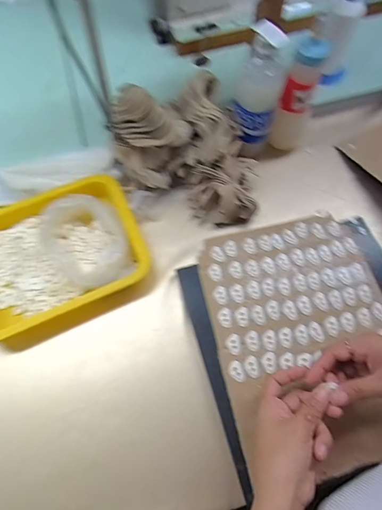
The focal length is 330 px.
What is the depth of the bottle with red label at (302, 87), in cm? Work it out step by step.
Endpoints: (316, 37), (280, 150)
Actual size ≈ 19.1 cm
Apparent size = √((316 - 280)² + (150 - 37)²) = 119 px
Distance from the camera = focal length · actual size / apparent size = 330 · 19.1 / 119 = 53.0 cm
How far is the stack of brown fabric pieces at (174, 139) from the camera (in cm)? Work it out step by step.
Endpoints: (203, 70), (203, 221)
Actual size ≈ 23.8 cm
Apparent size = 221 - 70 = 151 px
Distance from the camera = focal length · actual size / apparent size = 330 · 23.8 / 151 = 52.0 cm
